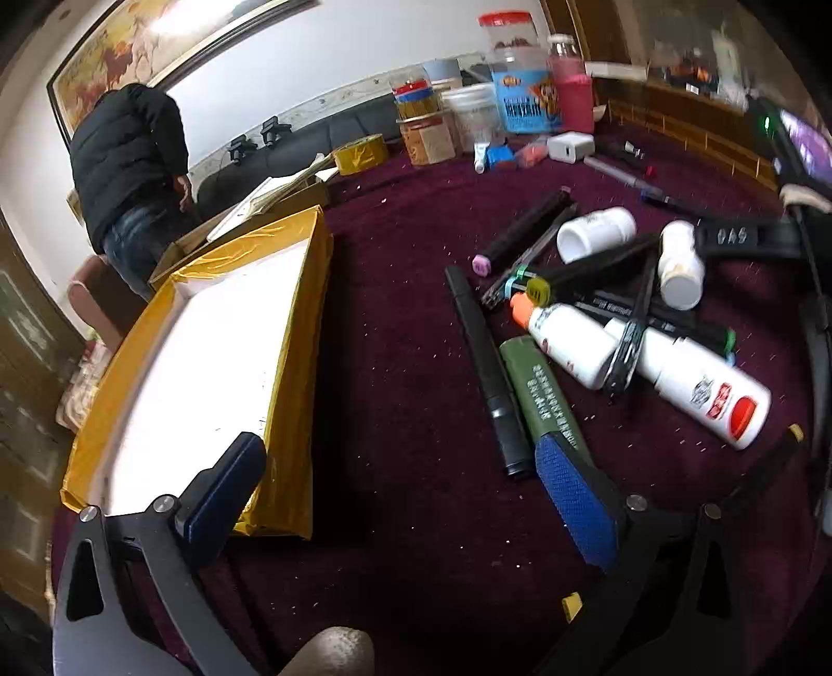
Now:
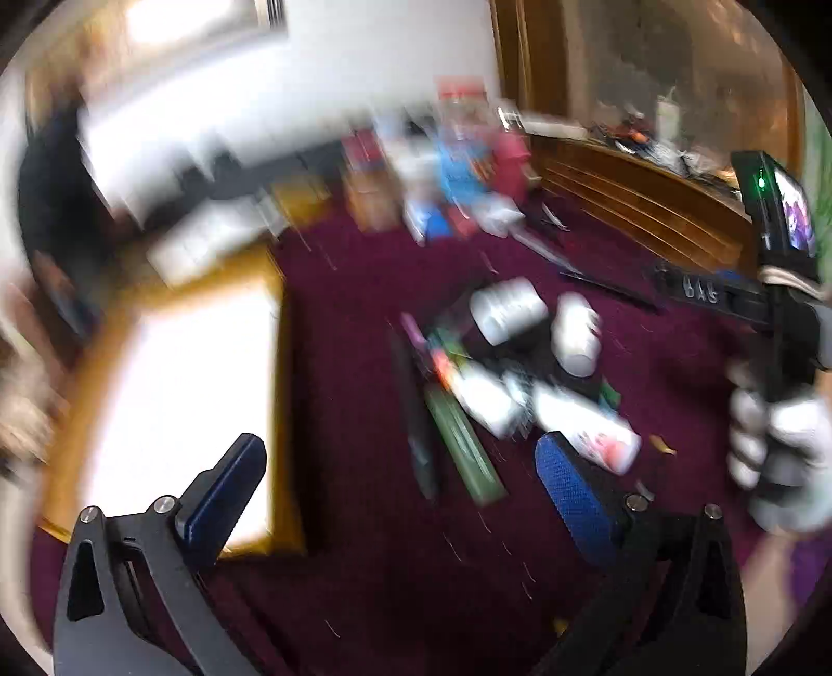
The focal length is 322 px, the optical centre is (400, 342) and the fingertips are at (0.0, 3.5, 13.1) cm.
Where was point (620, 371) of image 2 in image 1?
[733, 306]
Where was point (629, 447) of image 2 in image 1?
[758, 405]
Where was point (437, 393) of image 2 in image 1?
[508, 333]
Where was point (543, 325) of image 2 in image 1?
[636, 246]
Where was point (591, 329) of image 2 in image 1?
[694, 250]
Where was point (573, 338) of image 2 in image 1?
[672, 260]
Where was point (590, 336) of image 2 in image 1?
[693, 257]
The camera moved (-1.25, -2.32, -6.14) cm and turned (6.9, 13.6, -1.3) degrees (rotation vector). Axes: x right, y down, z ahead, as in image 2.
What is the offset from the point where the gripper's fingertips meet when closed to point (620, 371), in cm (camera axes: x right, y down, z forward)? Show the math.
Match in image 1: (733, 306)
Lens distortion: too large to triangulate
Depth by eye ≈ 23.9 cm
Right of the camera ≈ 19.7 cm
Down from the camera ≈ 2.6 cm
From the fingertips = (right, down, depth) - fingertips = (19.7, 2.6, 23.9) - (0.0, 3.5, 13.1) = (19.7, -0.9, 10.8) cm
Between the fingers? no
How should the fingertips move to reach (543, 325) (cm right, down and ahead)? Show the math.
Match in image 1: (636, 246)
Lens distortion: too large to triangulate
Depth by eye ≈ 27.4 cm
Right of the camera ≈ 13.1 cm
Down from the camera ≈ -1.6 cm
From the fingertips = (right, down, depth) - fingertips = (13.1, -1.6, 27.4) - (0.0, 3.5, 13.1) = (13.1, -5.1, 14.3) cm
Between the fingers? no
